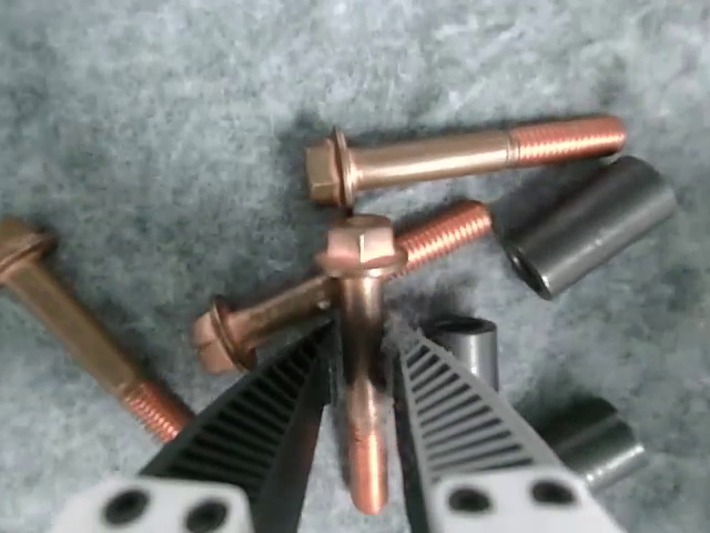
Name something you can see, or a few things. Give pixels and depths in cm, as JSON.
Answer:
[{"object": "copper bolt", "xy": [363, 389], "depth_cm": 11.4}]

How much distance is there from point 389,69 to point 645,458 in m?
0.113

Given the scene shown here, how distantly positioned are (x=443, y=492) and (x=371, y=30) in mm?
101

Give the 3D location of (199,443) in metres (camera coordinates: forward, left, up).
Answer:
(0.089, 0.028, -0.032)

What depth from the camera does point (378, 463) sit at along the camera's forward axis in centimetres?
12.3

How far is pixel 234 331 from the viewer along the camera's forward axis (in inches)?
4.65

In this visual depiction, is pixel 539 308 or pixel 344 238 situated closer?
pixel 344 238

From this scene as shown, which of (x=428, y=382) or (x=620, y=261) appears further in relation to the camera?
(x=620, y=261)

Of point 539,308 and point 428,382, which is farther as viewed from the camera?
point 539,308

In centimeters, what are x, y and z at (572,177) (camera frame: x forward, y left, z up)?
(12.5, -5.4, 2.2)

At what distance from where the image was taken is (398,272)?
0.367ft

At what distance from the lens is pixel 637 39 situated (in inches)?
4.83

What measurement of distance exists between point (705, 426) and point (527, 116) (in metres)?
0.094

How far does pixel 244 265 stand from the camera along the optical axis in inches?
4.81

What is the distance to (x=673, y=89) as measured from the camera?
0.124 m

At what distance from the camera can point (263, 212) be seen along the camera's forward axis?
0.121 metres

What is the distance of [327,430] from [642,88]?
116mm

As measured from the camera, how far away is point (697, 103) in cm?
12.4
